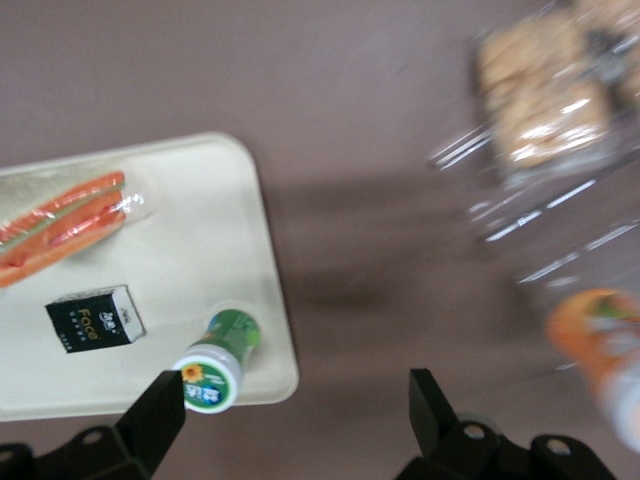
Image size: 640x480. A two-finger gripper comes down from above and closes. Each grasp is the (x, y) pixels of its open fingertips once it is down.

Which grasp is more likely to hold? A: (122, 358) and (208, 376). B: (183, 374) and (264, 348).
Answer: B

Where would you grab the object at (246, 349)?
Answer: [[178, 337], [257, 380]]

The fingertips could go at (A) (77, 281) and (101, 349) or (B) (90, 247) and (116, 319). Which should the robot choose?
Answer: A

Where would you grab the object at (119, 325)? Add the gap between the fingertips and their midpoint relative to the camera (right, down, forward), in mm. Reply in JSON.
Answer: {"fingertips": [[98, 272], [115, 351]], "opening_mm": 87, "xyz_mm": [-218, 73, 383]}

